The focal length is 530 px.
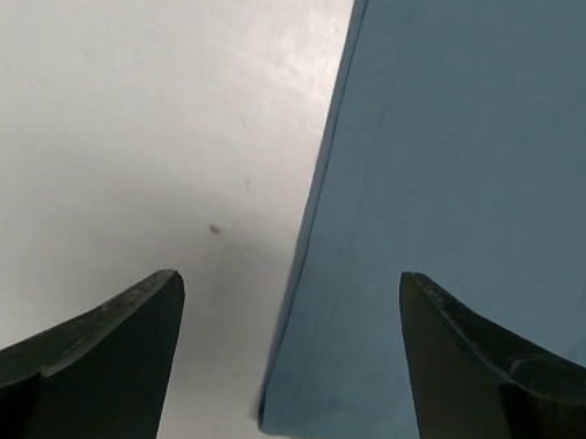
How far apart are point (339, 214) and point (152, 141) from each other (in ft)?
0.333

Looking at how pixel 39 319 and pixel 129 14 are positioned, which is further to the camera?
pixel 39 319

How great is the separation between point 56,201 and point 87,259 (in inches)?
1.31

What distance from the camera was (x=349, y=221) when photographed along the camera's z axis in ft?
0.911

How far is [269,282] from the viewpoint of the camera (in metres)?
0.281

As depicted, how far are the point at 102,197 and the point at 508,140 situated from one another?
21.1 cm

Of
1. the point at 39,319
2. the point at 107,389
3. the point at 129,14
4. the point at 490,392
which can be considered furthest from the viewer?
the point at 39,319

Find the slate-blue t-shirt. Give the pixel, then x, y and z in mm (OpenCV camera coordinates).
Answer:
(535,138), at (127, -42, 274)

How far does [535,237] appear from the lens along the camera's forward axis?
28.2cm

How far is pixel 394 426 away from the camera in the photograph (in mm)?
295

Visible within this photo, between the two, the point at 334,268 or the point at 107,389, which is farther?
the point at 334,268

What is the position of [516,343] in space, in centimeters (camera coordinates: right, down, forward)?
(3.9, 2.2, 9.2)

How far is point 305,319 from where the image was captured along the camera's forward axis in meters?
0.284

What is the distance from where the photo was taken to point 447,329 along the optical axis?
9.8 cm

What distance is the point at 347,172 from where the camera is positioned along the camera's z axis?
274 millimetres

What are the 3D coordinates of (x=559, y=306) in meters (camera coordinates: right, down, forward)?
(0.148, 0.048, 0.288)

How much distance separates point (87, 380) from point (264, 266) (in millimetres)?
190

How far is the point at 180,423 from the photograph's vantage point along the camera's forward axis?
0.291 m
